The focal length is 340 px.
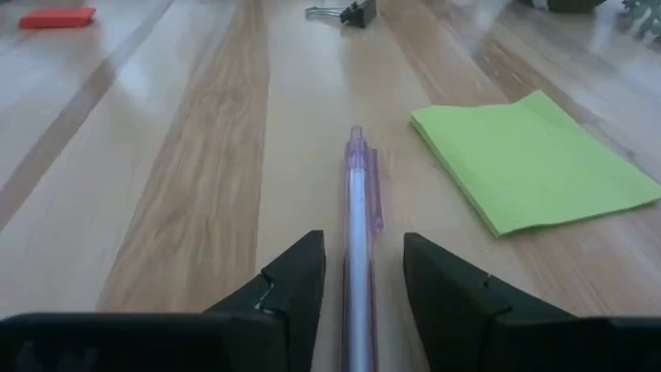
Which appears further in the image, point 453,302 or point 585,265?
point 585,265

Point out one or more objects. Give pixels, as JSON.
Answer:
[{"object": "translucent purple plastic pen", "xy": [358, 221]}, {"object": "small black binder clip", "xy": [351, 13]}, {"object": "small red-orange block", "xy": [57, 18]}]

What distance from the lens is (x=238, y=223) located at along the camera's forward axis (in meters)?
0.126

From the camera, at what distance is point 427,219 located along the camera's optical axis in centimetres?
12.2

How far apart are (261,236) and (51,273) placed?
2.81 inches

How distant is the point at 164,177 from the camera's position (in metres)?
0.144

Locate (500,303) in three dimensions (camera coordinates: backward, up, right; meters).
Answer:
(-0.062, -0.021, 0.032)

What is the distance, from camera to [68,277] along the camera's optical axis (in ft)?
0.364

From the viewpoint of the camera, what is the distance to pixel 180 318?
0.115 feet

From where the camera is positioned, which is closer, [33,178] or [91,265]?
[91,265]

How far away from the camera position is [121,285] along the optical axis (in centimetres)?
10.9

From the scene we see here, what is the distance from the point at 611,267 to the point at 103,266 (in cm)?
17.2

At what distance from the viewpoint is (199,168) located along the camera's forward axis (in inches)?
5.81

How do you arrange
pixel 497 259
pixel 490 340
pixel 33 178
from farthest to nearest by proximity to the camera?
1. pixel 33 178
2. pixel 497 259
3. pixel 490 340

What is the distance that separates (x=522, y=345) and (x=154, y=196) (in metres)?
0.134

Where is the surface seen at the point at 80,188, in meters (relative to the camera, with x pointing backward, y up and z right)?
(-0.140, 0.000, -0.106)

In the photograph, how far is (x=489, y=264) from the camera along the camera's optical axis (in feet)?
0.359

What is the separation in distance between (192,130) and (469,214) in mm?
134
